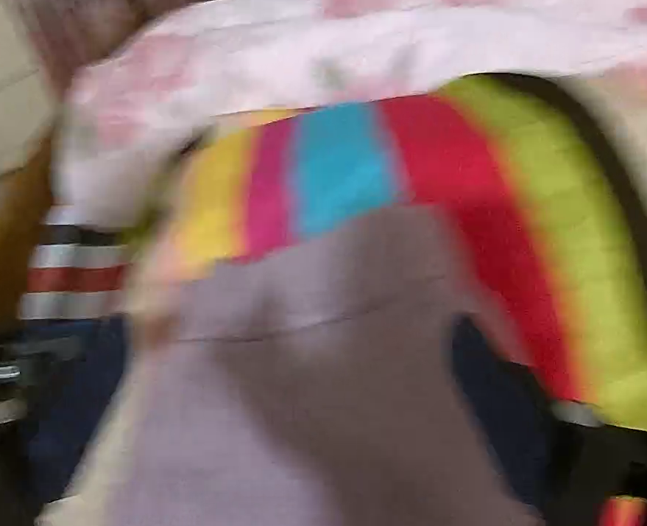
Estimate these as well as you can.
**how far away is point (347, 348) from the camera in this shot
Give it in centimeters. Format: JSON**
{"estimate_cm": 20.7}

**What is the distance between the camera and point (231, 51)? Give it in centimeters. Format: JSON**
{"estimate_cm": 55.2}

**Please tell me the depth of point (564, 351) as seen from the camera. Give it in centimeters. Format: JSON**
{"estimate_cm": 18.2}

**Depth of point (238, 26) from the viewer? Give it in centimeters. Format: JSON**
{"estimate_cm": 58.3}

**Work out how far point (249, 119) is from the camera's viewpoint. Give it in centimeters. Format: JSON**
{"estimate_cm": 48.4}

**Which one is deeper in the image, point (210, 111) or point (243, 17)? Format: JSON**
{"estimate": "point (243, 17)"}

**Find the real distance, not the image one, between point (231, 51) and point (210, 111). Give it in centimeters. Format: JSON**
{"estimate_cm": 8.8}

